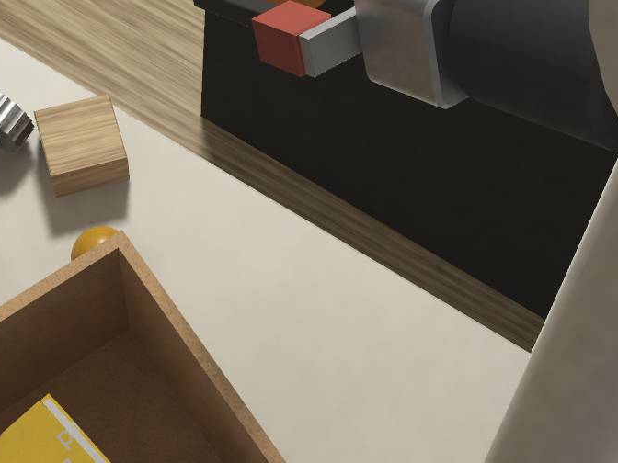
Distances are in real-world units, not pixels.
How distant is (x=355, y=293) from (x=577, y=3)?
1.448ft

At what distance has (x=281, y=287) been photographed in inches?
33.00

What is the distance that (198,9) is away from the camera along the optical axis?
169.6cm

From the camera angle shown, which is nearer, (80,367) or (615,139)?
(615,139)

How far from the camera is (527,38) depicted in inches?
16.98

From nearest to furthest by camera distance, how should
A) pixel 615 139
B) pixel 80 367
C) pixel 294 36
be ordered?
pixel 615 139 → pixel 294 36 → pixel 80 367

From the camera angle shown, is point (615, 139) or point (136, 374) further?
point (136, 374)

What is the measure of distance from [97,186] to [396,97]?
21.06 inches

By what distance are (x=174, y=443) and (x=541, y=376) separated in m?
0.46

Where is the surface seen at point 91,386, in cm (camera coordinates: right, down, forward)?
(-13.9, 9.9, 80.1)

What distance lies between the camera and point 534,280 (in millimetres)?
1516

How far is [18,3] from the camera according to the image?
167.3cm

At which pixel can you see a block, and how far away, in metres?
[82, 145], 0.816 metres

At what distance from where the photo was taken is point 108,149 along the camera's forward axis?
2.682ft

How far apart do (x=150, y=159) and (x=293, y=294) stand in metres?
0.14

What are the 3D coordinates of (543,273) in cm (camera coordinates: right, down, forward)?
(27.5, 4.9, 148.4)

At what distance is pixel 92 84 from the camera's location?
5.395 feet

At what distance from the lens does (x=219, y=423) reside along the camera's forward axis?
70.6 centimetres
